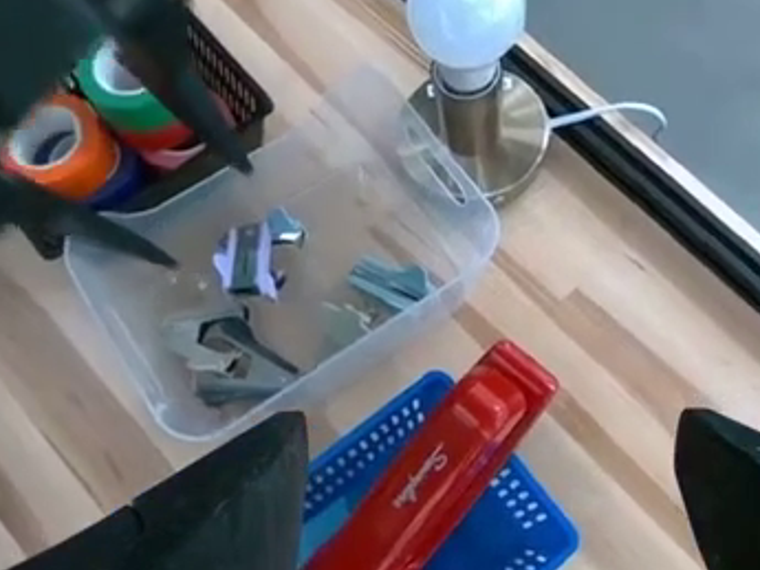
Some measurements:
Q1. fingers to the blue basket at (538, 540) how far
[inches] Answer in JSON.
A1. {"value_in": 10.8}

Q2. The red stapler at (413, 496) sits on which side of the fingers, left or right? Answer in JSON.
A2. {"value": "left"}

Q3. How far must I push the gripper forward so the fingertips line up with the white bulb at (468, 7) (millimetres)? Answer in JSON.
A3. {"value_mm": 269}

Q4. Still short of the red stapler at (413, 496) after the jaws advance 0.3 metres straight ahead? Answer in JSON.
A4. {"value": false}

